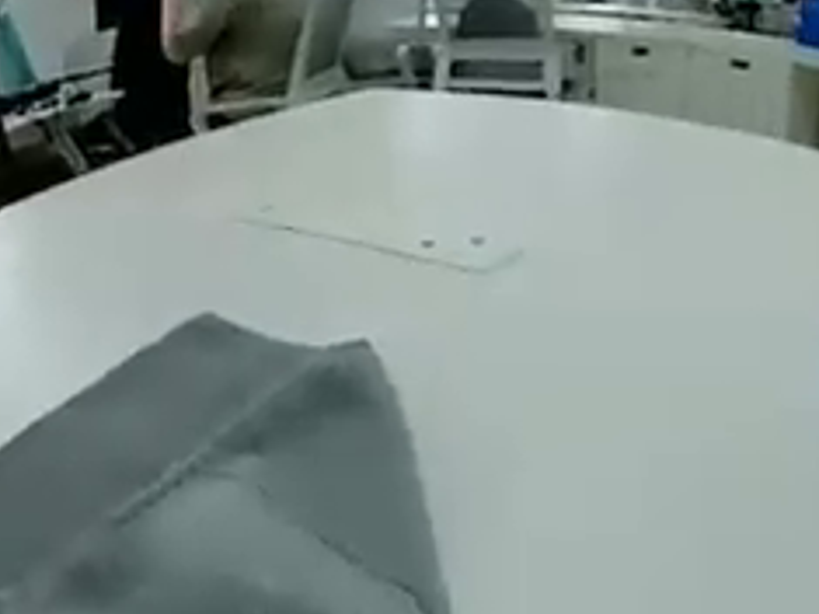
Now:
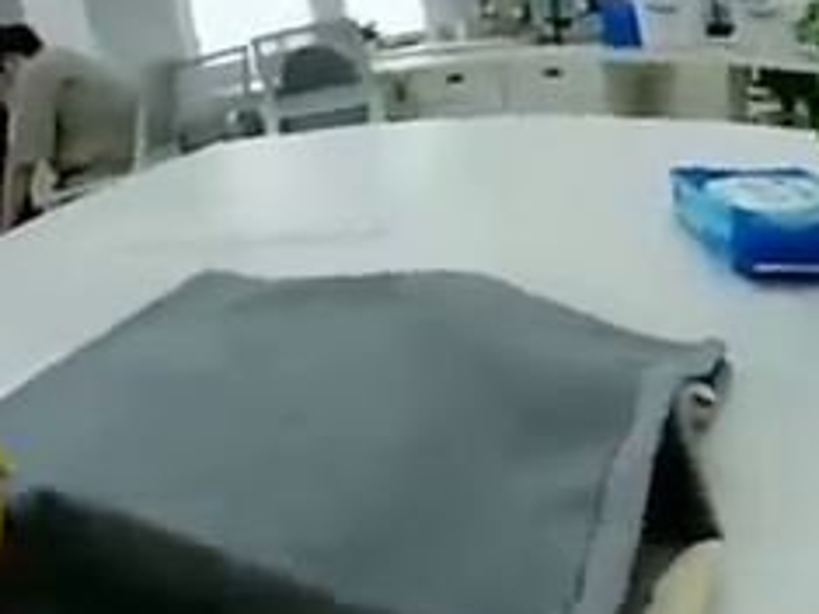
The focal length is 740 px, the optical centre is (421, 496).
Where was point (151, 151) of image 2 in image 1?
[311, 78]
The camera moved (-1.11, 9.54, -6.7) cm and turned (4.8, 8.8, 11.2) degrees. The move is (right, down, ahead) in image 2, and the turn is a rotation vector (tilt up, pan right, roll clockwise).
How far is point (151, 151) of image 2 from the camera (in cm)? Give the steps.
In image 1: (311, 78)
Lens distortion: too large to triangulate
Depth ≈ 190.6 cm
